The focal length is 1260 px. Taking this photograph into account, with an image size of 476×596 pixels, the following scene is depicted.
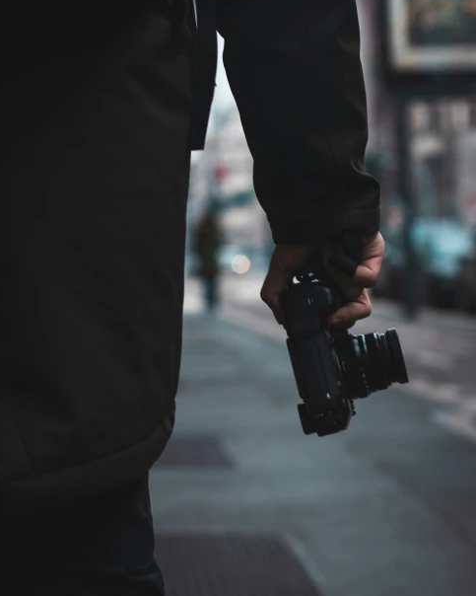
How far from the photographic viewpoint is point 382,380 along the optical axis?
5.79 ft

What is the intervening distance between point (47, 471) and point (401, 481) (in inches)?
153

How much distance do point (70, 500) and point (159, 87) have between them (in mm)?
485

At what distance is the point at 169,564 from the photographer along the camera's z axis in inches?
151

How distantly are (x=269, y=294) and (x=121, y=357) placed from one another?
42 cm

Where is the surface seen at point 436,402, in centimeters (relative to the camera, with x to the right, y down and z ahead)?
(123, 65, 787)

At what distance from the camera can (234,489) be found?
5.00 meters

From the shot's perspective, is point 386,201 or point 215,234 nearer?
point 215,234

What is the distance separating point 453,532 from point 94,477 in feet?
9.86

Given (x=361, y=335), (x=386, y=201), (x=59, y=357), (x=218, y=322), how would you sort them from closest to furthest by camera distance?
(x=59, y=357) → (x=361, y=335) → (x=218, y=322) → (x=386, y=201)

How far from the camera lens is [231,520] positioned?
174 inches

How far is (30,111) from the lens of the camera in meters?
1.42

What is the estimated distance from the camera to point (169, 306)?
1.48 metres

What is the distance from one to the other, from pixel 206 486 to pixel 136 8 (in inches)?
148

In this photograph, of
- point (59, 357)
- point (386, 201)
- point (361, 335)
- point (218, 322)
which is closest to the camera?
point (59, 357)

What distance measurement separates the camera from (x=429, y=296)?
22314 millimetres

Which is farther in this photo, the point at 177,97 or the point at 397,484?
the point at 397,484

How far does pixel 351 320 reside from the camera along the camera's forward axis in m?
1.76

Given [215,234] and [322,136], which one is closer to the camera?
[322,136]

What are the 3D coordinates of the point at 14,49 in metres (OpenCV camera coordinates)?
(-0.25, -0.28, 1.42)

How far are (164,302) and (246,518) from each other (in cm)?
307

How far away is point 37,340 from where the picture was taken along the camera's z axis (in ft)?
4.56

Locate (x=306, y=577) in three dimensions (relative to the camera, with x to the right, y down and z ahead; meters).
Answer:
(0.20, 0.81, 3.67)
